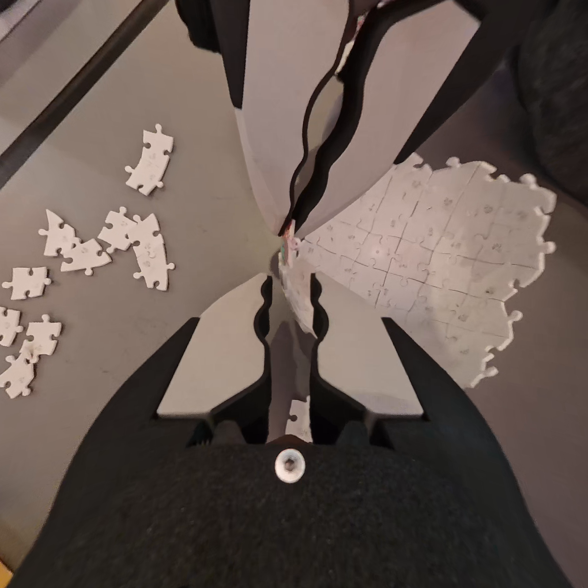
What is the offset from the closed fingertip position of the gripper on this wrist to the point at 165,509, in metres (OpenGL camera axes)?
(-0.021, -0.047, 0.100)

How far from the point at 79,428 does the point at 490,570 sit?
0.27 m

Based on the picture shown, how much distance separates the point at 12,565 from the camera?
189mm

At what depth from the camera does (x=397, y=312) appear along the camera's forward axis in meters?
0.18

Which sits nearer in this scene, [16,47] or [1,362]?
[1,362]

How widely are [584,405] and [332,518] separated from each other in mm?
266

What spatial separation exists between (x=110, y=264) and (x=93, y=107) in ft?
0.51

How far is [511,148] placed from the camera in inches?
8.50

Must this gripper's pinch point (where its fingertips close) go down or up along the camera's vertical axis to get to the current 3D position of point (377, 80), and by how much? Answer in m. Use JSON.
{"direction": "up", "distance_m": 0.057}

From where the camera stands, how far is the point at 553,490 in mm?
183

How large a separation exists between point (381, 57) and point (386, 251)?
0.424ft

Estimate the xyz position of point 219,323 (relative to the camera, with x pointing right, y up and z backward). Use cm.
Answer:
(-2.8, -1.1, -9.1)

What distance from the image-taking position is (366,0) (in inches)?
3.19

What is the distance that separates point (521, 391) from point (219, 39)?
27.6cm

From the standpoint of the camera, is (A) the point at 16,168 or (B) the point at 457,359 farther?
(A) the point at 16,168

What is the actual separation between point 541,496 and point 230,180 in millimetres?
350

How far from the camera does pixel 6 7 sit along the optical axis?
0.23m

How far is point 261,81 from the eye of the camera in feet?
0.25

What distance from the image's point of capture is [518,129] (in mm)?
218

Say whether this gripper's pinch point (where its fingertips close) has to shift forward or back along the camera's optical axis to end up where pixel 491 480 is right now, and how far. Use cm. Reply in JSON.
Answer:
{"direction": "back", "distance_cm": 9.3}

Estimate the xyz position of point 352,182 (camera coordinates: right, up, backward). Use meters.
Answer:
(0.024, 0.045, -0.100)

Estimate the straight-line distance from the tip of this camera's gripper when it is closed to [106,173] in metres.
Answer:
0.21

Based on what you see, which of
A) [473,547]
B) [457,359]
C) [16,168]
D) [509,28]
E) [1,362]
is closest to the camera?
[473,547]

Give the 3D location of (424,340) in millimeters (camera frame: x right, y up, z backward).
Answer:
(85, -30, -161)

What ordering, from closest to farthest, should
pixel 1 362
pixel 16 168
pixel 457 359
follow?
pixel 457 359 < pixel 1 362 < pixel 16 168

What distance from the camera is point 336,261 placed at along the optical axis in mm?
186

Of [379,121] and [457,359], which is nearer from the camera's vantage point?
[379,121]
